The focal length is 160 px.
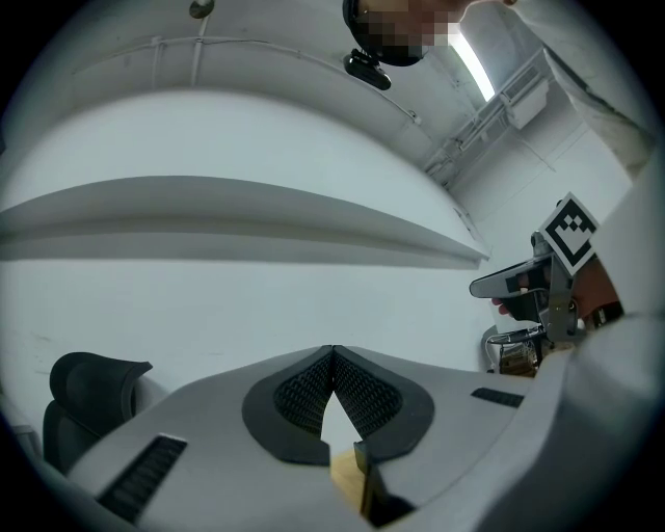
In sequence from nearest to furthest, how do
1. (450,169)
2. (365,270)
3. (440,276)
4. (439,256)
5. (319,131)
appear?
(365,270) < (319,131) < (440,276) < (439,256) < (450,169)

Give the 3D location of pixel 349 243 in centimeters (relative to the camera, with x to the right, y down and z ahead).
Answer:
(7.1, -9.5, 65.1)

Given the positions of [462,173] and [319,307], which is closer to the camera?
[319,307]

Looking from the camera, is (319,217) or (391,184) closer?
(319,217)

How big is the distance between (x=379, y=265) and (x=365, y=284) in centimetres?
14.5

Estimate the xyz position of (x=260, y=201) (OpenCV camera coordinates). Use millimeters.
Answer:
(-212, -191, 414)

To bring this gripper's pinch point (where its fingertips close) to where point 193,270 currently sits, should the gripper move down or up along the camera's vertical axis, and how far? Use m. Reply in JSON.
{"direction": "up", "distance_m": 0.042}

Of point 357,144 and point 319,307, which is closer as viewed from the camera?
point 319,307

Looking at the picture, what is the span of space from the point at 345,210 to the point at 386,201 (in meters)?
0.24

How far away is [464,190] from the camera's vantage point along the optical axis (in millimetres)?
2334

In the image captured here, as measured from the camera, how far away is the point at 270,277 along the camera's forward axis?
433 mm

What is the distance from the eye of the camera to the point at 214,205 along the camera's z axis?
376 millimetres

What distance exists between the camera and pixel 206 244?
0.38 meters

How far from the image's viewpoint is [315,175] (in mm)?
480

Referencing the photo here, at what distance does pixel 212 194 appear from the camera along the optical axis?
34.4 cm

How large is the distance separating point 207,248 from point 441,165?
3.31m

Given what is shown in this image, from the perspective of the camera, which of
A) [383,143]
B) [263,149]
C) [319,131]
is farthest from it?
[383,143]

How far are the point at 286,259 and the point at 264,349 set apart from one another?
0.885 feet

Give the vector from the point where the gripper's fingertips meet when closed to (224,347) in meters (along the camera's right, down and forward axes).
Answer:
(-0.261, 0.138, 0.191)

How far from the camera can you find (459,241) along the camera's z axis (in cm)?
105.8

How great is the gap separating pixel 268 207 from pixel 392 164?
3.870ft

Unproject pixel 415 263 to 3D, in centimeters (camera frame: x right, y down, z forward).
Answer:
(47.5, -1.7, 84.4)

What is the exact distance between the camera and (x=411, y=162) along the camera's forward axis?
1.94m

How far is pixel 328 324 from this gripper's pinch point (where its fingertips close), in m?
0.36

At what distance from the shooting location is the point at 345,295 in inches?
20.62

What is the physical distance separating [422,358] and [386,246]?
546mm

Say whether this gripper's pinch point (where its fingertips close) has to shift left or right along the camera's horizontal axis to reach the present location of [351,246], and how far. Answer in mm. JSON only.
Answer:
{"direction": "right", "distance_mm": 71}
